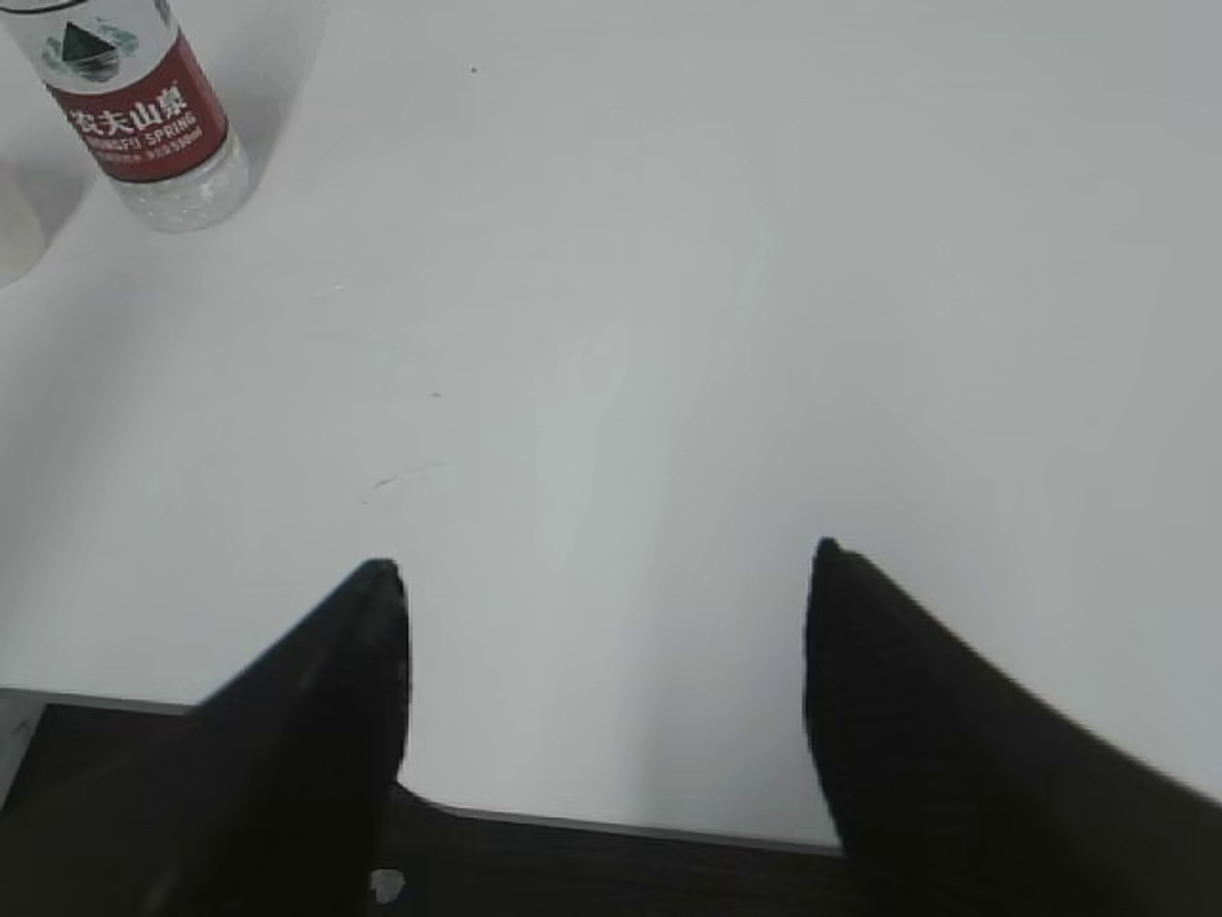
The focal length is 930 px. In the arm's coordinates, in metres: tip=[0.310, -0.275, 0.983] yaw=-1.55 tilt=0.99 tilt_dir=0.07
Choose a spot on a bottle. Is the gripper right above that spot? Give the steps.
Bottle: at (140, 115)
Going straight down, the gripper lands at: (649, 864)
Error right in the picture ~ -0.205 m
Error up in the picture ~ 0.292 m
Picture right, in the arm's axes = (cos(yaw), sin(yaw)) = (cos(-1.55), sin(-1.55)) = (0.021, -1.000)
Picture up, in the arm's axes = (-sin(yaw), cos(yaw)) = (1.000, 0.021)
Move = error right * picture right + error up * picture up = -0.205 * (0.021, -1.000) + 0.292 * (1.000, 0.021) = (0.288, 0.211) m
Target = tip + move = (0.310, -0.275) + (0.288, 0.211) = (0.598, -0.064) m
Length of the move = sqrt(0.288**2 + 0.211**2) = 0.357 m
Lined up (within 0.02 m)? 0.357 >= 0.02, so no
